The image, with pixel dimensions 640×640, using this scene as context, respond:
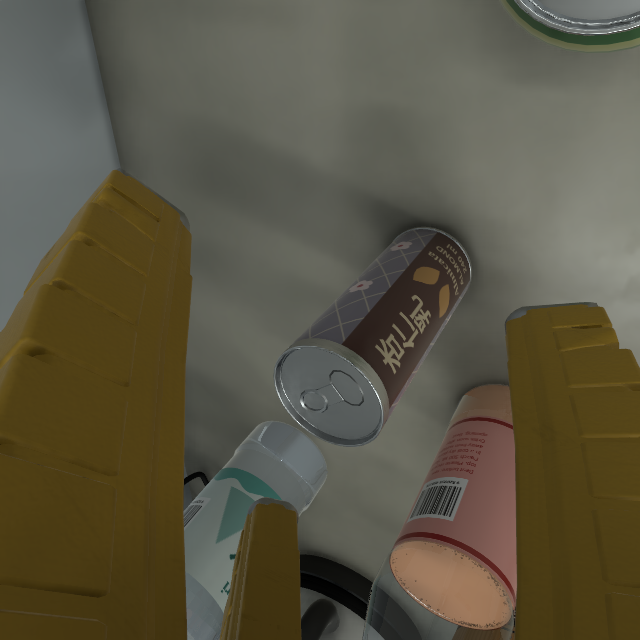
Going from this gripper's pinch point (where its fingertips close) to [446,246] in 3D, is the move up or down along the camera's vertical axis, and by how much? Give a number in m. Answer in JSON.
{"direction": "up", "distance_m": 0.055}

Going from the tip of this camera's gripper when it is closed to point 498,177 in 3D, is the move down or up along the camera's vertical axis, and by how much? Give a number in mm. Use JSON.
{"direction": "up", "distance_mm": 88}

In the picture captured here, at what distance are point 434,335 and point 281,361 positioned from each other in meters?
0.077

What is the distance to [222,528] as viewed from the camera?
14.76 inches

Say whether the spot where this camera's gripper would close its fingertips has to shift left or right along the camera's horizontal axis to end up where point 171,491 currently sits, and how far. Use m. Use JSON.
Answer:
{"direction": "left", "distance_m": 0.018}

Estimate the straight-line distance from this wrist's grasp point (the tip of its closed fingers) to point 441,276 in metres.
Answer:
0.145

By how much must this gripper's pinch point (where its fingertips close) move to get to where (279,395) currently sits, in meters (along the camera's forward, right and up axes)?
(0.094, -0.018, -0.019)

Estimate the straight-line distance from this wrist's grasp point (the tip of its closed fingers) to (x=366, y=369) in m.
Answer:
0.066

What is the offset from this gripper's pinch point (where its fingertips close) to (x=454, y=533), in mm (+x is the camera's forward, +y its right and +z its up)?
(104, 62, -85)

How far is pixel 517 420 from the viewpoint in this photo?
93 mm

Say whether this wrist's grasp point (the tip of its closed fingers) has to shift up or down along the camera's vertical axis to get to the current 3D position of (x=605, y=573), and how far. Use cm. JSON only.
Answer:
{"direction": "down", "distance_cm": 1.7}

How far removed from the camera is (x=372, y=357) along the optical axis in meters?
0.204

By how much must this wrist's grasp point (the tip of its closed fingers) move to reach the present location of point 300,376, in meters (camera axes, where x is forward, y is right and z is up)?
(0.085, -0.009, -0.010)

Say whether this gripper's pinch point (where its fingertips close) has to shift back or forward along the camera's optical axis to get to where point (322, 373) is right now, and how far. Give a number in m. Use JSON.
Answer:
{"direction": "forward", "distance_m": 0.077}

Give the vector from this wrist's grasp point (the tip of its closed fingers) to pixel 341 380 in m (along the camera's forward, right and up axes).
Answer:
(0.073, 0.008, -0.010)

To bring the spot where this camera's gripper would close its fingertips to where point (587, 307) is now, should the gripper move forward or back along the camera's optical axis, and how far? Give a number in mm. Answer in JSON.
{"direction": "back", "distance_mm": 18}

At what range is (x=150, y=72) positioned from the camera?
0.339m

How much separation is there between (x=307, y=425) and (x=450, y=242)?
0.130 metres

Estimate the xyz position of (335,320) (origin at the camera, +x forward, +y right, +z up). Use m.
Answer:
(0.218, 0.007, 0.000)

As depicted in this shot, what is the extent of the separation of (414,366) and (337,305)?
1.72 inches
